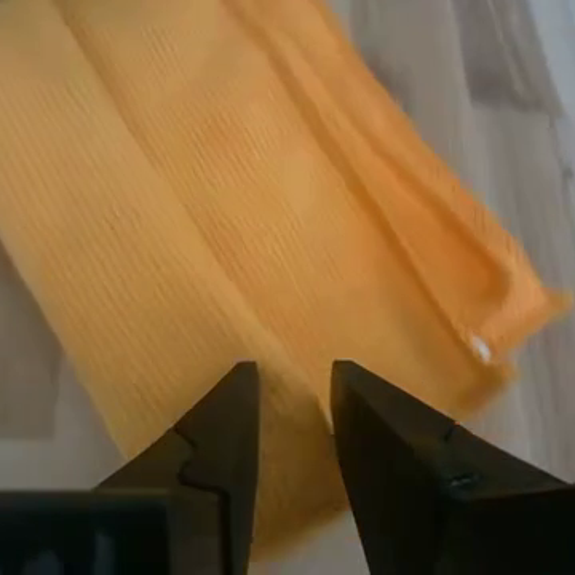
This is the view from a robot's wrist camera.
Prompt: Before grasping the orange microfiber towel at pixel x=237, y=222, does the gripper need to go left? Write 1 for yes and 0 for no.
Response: 1

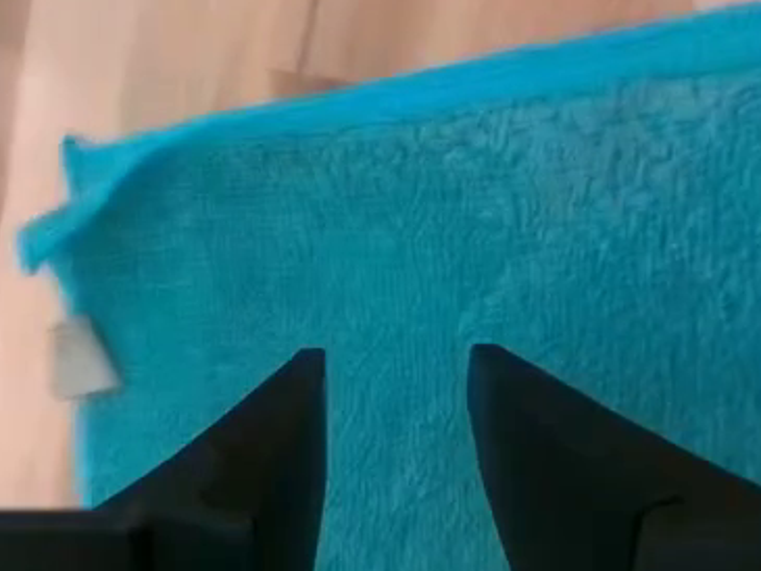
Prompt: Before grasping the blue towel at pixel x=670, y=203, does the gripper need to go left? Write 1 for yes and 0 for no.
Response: 0

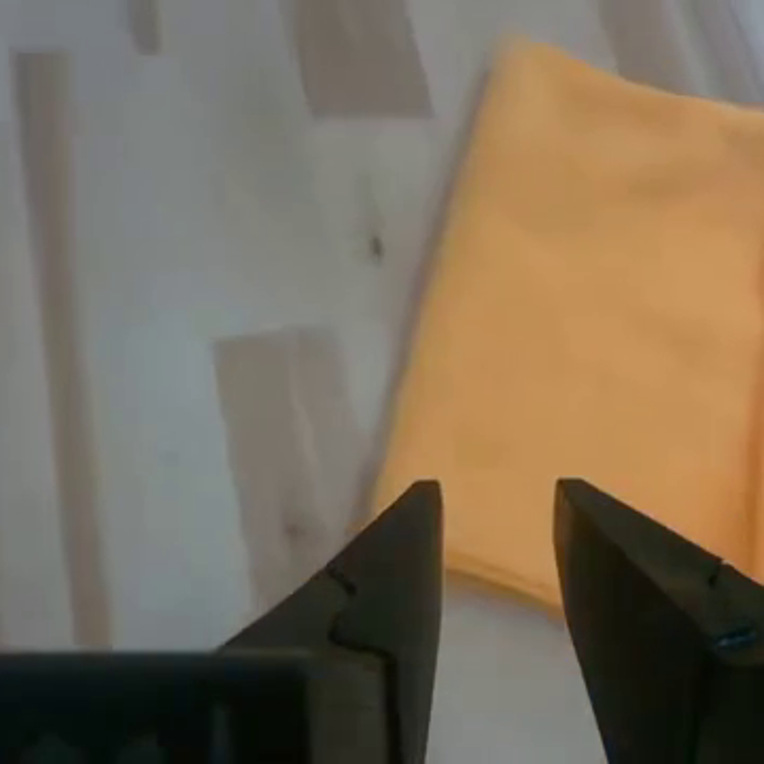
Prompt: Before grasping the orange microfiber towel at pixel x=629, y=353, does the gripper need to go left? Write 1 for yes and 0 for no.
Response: 0

